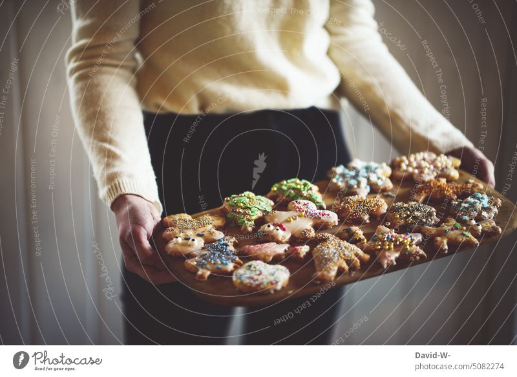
Question: what is the distance from camera to the point at x=318, y=138 minus the distance to the tree-shaped cookie at x=459, y=233
(Unit: inches)
Answer: approximately 8.5 inches

Question: Less than 20 inches between the lens and the point at x=284, y=145? Write 1 for yes and 0 for no.
Answer: 0

Question: Give me the range from the camera to the sweater cuff at x=132, y=190. (Unit: inches)
Answer: approximately 41.4 inches

Question: Do you think the cookie with eyes at x=296, y=222 or the point at x=366, y=150 is closer to the camera?
Answer: the cookie with eyes at x=296, y=222

Question: Can you tell how far the point at x=274, y=235 is from the camera in inches?
Answer: approximately 40.2 inches

